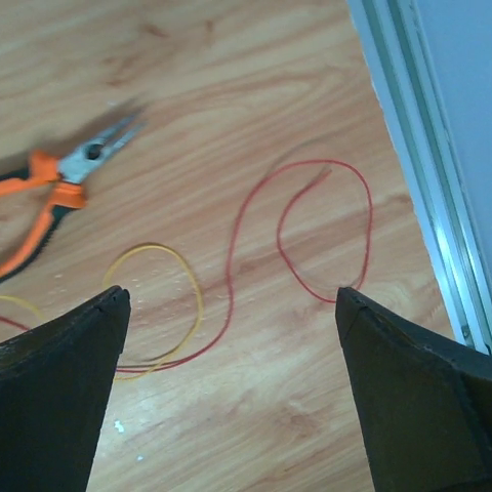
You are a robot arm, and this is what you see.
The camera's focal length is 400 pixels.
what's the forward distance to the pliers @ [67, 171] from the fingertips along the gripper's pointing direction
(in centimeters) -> 12.6 cm
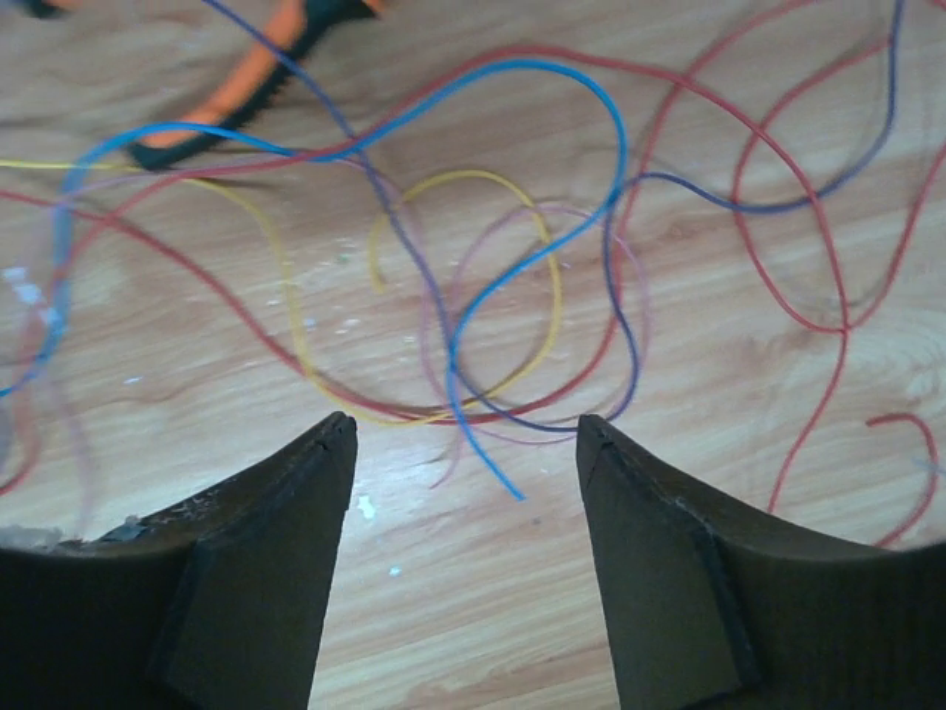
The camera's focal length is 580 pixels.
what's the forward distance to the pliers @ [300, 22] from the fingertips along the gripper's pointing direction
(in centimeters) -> 9.7 cm
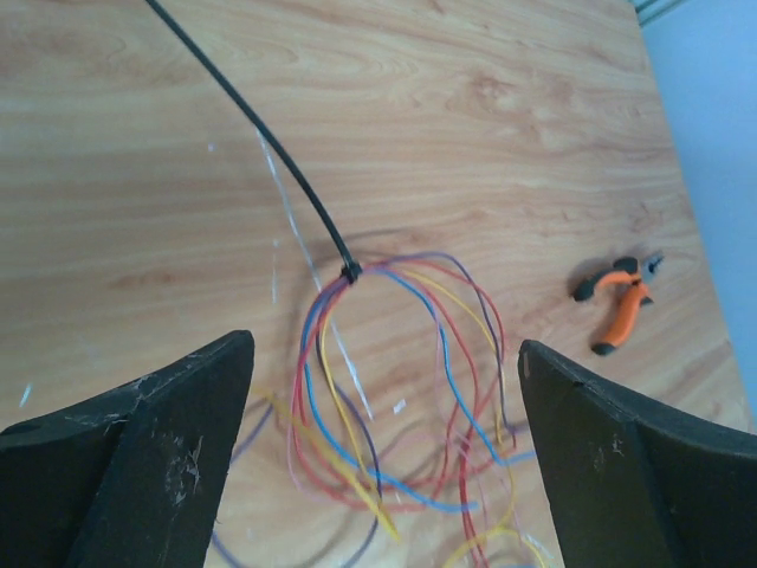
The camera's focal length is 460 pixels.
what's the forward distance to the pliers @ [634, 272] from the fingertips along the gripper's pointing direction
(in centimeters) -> 19.2 cm
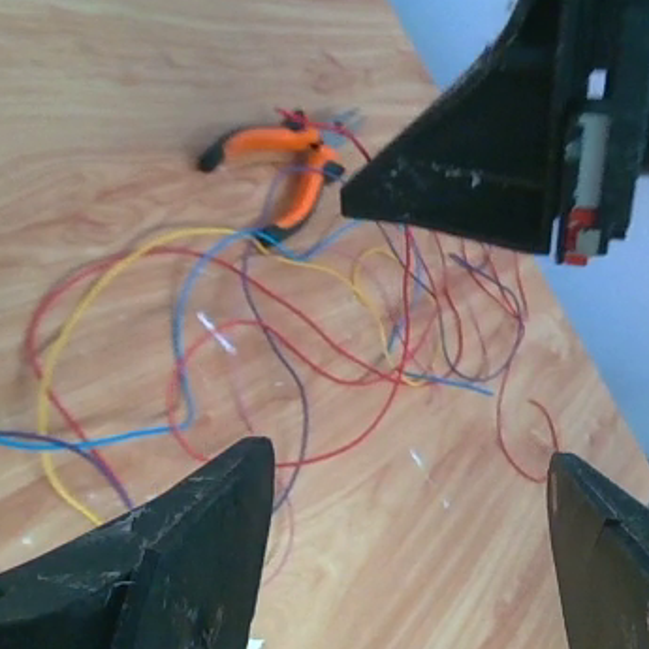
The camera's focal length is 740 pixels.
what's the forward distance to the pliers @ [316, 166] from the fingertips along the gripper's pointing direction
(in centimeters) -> 29.0 cm
